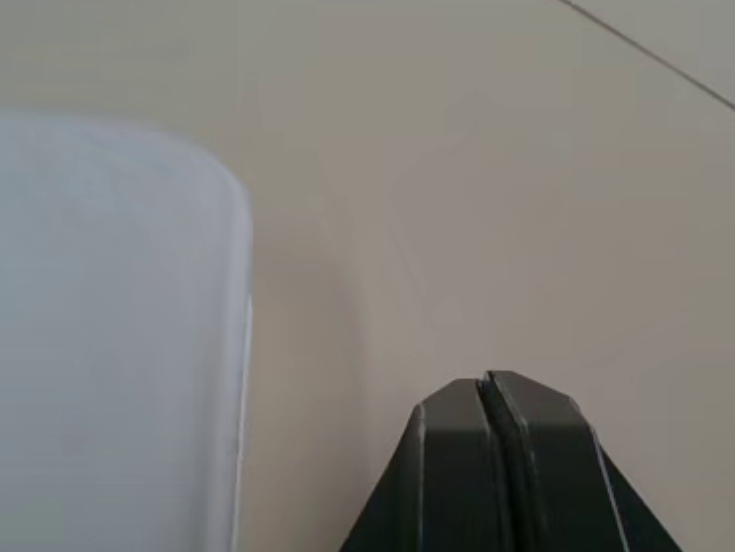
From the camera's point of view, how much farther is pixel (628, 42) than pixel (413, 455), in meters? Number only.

0.149

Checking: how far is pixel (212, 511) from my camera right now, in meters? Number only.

0.086

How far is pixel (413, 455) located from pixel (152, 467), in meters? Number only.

0.034

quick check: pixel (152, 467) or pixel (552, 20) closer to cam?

pixel (152, 467)

